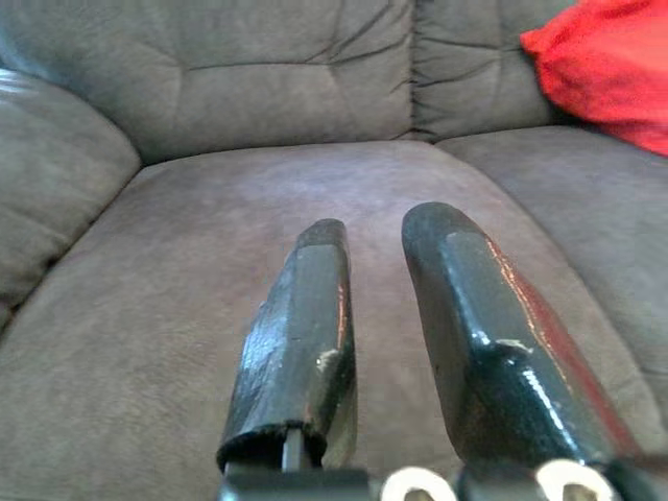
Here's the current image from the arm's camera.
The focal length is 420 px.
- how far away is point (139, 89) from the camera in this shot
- 60 centimeters
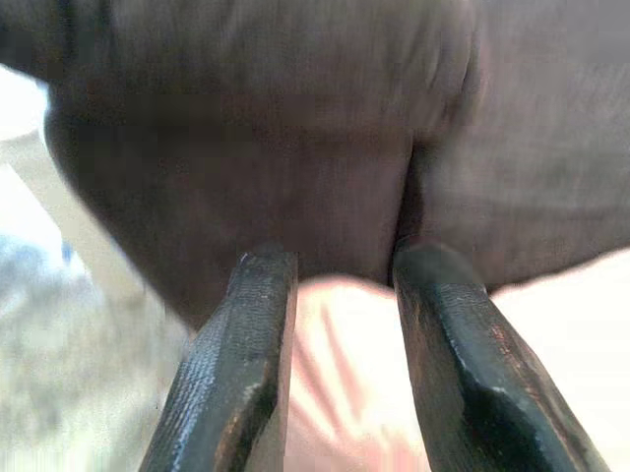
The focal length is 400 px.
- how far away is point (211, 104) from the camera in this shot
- 17 centimeters
